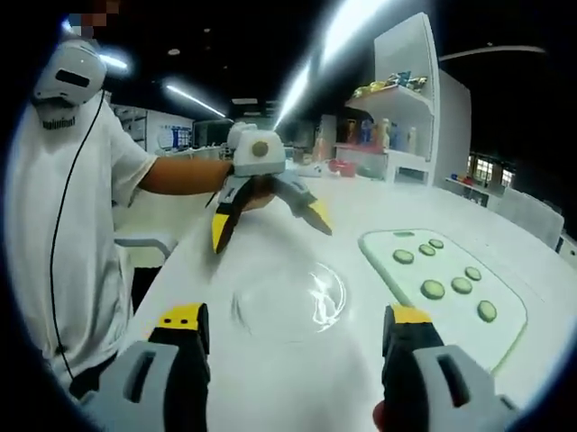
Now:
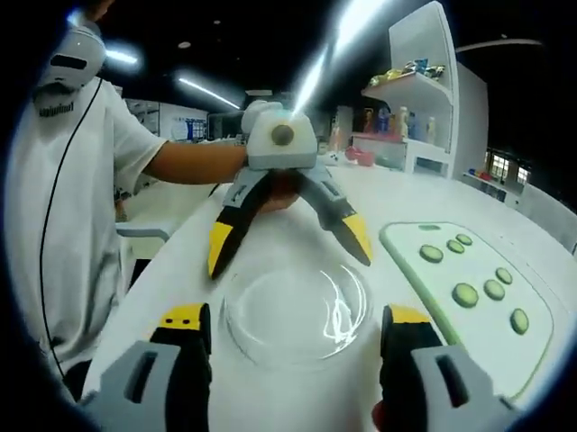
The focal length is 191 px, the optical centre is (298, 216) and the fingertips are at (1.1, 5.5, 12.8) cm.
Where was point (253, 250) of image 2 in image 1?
[242, 250]
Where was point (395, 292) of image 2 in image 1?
[371, 287]
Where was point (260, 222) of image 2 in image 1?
[245, 222]
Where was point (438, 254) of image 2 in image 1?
[409, 256]
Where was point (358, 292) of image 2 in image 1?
[339, 287]
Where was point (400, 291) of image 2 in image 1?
[376, 287]
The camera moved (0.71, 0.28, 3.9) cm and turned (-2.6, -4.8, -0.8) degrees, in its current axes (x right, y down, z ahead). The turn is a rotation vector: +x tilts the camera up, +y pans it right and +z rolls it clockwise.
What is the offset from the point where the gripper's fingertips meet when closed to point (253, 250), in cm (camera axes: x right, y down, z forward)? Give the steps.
Match in image 1: (242, 250)
Lens distortion: too large to triangulate
Estimated depth ≈ 20.0 cm
Right of the camera ≈ -4.9 cm
Down from the camera ≈ 3.7 cm
Offset = (right, down, depth) − fingertips = (-4.9, 3.7, 20.0) − (1.1, 5.5, 12.8) = (-6.0, -1.8, 7.2) cm
Between the fingers? no
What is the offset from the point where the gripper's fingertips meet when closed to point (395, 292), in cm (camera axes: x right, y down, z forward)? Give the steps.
Match in image 1: (371, 287)
Lens distortion: too large to triangulate
Estimated depth ≈ 14.5 cm
Right of the camera ≈ 8.6 cm
Down from the camera ≈ 6.8 cm
Offset = (right, down, depth) − fingertips = (8.6, 6.8, 14.5) − (1.1, 5.5, 12.8) = (7.5, 1.3, 1.7) cm
Between the fingers? no
